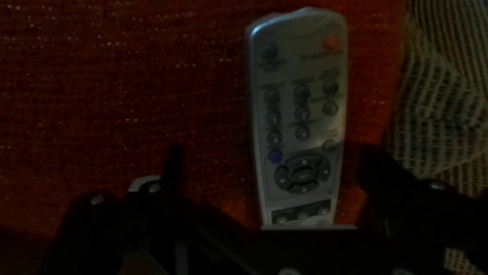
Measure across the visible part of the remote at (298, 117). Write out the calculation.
Real size ≈ 4.6 cm
Edges: (251, 120), (345, 116)
Size in pixels = sqrt((345 - 251)^2 + (120 - 116)^2) = 94 px
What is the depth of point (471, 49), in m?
0.279
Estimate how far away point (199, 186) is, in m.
0.183
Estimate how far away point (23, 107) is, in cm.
17.8
